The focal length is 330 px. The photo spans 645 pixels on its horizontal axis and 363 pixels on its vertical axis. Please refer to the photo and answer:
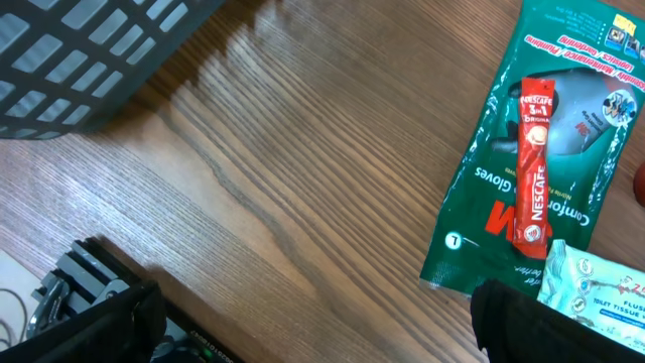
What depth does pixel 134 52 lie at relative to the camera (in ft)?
0.81

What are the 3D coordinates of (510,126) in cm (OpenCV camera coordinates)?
(16.3, -4.8, 28.4)

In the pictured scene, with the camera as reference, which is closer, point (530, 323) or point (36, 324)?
point (530, 323)

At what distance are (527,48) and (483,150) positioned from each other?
0.328 feet

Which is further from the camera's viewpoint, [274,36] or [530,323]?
[274,36]

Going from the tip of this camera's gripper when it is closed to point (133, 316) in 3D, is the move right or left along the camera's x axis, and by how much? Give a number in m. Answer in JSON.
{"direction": "left", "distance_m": 0.046}

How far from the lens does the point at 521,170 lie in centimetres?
28.0

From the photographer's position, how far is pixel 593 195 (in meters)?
0.29

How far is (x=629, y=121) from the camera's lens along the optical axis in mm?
286

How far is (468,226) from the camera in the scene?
0.28m

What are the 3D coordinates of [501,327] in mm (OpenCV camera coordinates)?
(47, 38, 85)

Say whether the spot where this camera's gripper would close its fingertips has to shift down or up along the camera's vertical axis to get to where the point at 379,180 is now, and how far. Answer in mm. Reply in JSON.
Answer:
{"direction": "up", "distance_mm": 35}

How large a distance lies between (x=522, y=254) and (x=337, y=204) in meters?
0.17

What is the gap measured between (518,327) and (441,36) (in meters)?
0.29

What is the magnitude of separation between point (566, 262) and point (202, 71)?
1.178ft

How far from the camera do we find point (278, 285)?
296 mm

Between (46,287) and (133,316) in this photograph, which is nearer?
(133,316)

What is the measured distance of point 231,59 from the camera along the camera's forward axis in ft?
0.99

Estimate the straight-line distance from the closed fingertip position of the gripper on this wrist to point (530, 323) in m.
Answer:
0.05

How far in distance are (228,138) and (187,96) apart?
55 millimetres

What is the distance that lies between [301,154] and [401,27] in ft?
0.50

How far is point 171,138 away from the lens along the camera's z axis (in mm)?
300

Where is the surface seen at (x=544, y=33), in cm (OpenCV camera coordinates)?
(19.7, -13.2, 28.8)

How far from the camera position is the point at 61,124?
241 mm

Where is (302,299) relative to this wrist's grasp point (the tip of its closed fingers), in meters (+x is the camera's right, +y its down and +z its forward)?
(-0.018, 0.073, 0.200)
